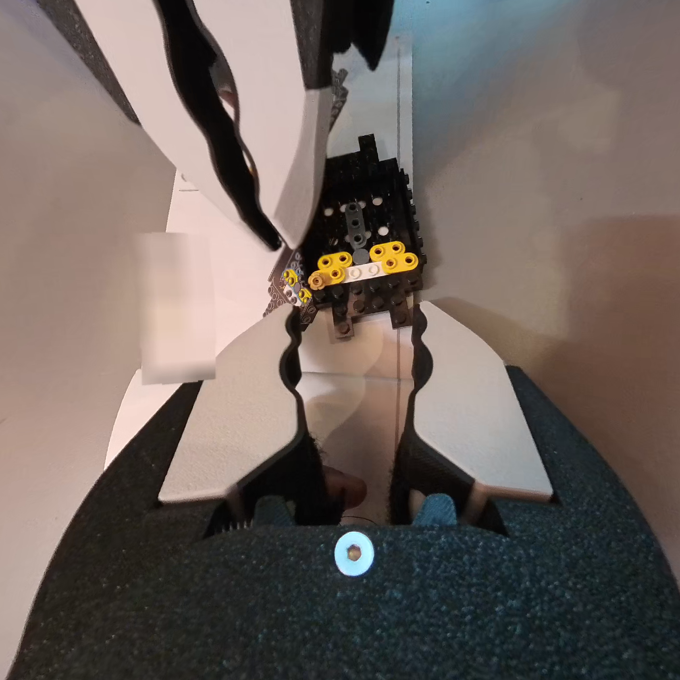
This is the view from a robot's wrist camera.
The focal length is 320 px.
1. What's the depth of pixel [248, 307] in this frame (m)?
0.159 m
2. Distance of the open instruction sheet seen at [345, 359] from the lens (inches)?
5.7 in
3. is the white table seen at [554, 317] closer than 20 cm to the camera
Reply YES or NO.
YES
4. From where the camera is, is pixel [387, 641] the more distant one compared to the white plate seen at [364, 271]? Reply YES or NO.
NO
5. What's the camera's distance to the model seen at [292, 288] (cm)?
15.1 cm
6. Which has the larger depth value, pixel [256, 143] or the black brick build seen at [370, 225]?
the black brick build seen at [370, 225]
